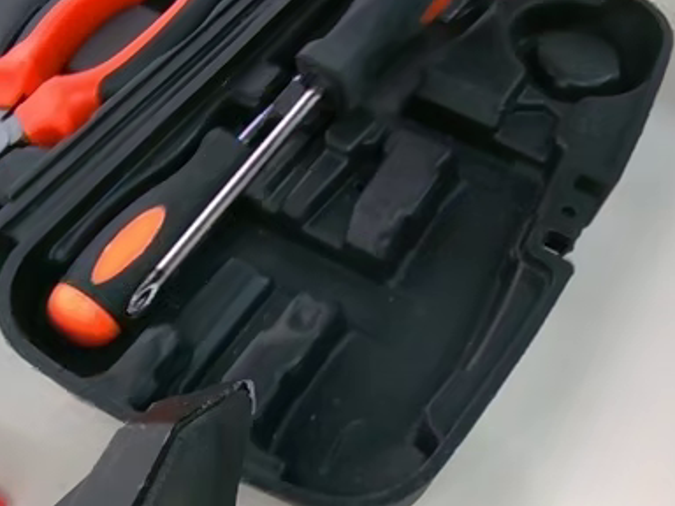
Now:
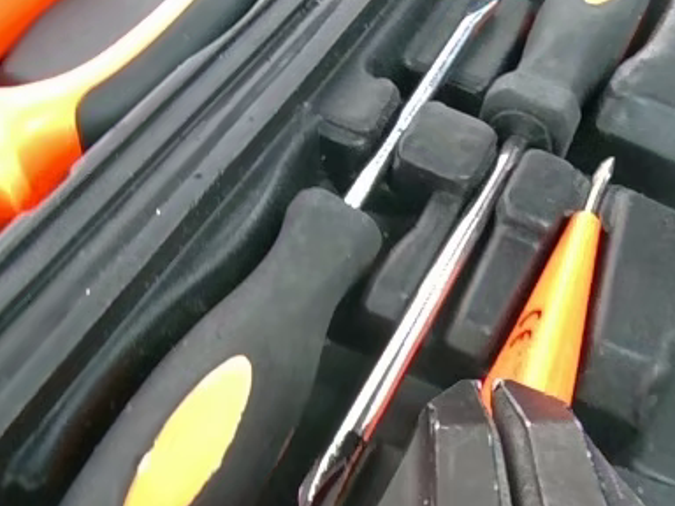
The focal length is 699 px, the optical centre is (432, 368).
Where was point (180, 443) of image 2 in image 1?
[126, 242]
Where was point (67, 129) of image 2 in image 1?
[93, 96]
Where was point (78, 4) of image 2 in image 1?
[111, 26]
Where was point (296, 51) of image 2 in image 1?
[220, 52]
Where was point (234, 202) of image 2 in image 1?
[174, 135]
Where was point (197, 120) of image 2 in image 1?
[159, 91]
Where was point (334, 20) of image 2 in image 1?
[247, 32]
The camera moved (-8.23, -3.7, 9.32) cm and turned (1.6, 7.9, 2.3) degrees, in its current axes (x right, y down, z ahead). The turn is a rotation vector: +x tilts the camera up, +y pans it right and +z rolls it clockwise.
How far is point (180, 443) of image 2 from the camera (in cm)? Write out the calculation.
Match in image 1: (126, 242)
Lens distortion: small
Corrected for the turn = (126, 242) rotated by (-1.6, -7.9, -2.3) degrees = (0, 269)
Disparity in x = 0 − 180 = -180 px
Pixels from centre = 0 − 432 = -432 px
Depth = (focal length × move right − pixels from centre × move ahead) / disparity = (699 × (-8.23) − (-432) × 9.32) / (-180) = (-5752.77 − (-4026.24)) / (-180) = -1726.53 / (-180) = 9.6 cm
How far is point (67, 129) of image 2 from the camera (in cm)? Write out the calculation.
Match in image 1: (93, 96)
Lens distortion: small
Corrected for the turn = (93, 96) rotated by (-1.6, -7.9, -2.3) degrees = (-42, 114)
Disparity in x = -42 − 67 = -109 px
Pixels from centre = -42 − 432 = -474 px
Depth = (focal length × move right − pixels from centre × move ahead) / disparity = (699 × (-8.23) − (-474) × 9.32) / (-109) = (-5752.77 − (-4417.68)) / (-109) = -1335.09 / (-109) = 12.2 cm
